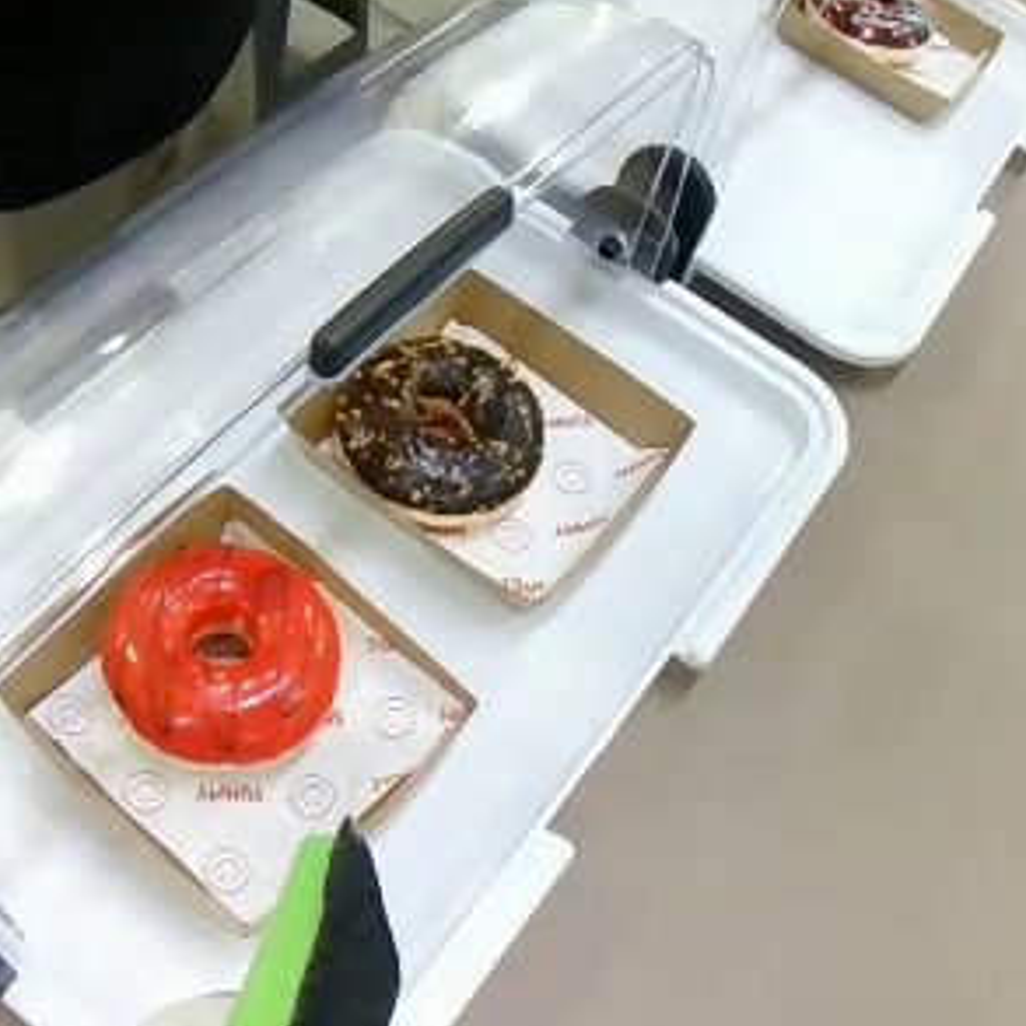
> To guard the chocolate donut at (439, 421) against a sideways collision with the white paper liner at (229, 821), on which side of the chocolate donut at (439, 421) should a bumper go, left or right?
left
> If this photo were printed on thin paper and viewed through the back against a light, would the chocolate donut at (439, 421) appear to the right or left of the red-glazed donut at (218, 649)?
left
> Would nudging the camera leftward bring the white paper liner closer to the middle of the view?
yes
